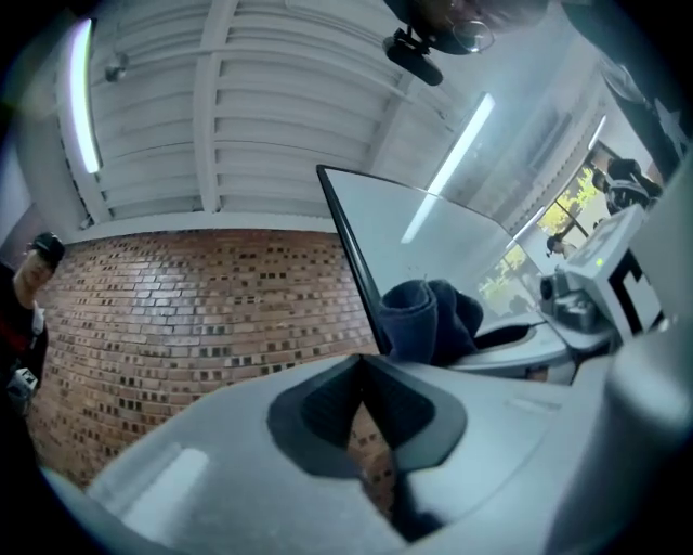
Quick one: depth of the surface at <500, 298>, in millimeters? Leave out the unit.
Answer: 274
Quick one: depth of the surface at <264, 210>, in millimeters? Leave out the unit.
Answer: 1440
Quick one: depth of the surface at <407, 352>, in millimeters? Leave out the unit.
Answer: 94
Quick one: depth of the surface at <238, 228>, in millimeters? Leave out the unit.
Answer: 1093
Quick one: depth of the surface at <260, 137>, in millimeters? Leave out the unit.
Answer: 922
Quick one: depth of the surface at <418, 168>, in millimeters? Leave out the unit.
Answer: 1485
What's the camera depth reading for the surface at <238, 247>, in millimeters? Leave out the unit.
Answer: 1001
For the log: distance between the surface at <264, 210> and the surface at <238, 228>, in millimeters? Leave out the unit.
Answer: 442
